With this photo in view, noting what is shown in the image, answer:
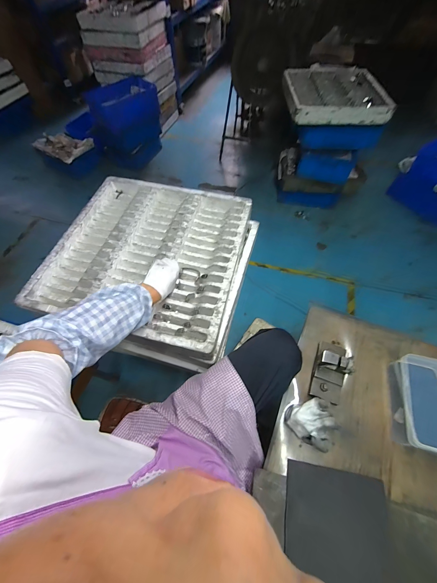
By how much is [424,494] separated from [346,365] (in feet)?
0.899

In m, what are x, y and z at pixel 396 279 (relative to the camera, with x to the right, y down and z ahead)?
(1.234, -0.086, 1.639)

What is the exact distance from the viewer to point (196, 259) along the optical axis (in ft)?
2.418

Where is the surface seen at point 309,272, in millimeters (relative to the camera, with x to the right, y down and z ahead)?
(660, -139, 1724)

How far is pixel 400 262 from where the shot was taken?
1.794 m

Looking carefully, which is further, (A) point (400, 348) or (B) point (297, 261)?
(B) point (297, 261)

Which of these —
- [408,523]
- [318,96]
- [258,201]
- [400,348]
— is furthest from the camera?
[258,201]

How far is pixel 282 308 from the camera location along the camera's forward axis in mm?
1593

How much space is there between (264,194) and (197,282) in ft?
5.844

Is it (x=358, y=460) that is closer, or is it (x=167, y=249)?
(x=358, y=460)

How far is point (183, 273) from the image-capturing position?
0.697 metres

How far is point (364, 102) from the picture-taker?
1.403 meters

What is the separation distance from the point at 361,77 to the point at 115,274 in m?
2.109

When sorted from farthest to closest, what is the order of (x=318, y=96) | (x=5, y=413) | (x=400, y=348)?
1. (x=318, y=96)
2. (x=400, y=348)
3. (x=5, y=413)

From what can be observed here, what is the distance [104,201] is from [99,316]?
597mm

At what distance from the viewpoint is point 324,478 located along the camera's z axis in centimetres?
46.7

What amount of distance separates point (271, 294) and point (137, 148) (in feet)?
6.506

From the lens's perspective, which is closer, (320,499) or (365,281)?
(320,499)

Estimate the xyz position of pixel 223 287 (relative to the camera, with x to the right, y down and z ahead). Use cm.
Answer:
(1.3, -1.1, 64.2)

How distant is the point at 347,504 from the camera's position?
1.478ft

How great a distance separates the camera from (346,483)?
0.465m

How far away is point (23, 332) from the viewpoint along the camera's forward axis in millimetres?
345

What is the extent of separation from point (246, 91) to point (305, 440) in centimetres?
269.5
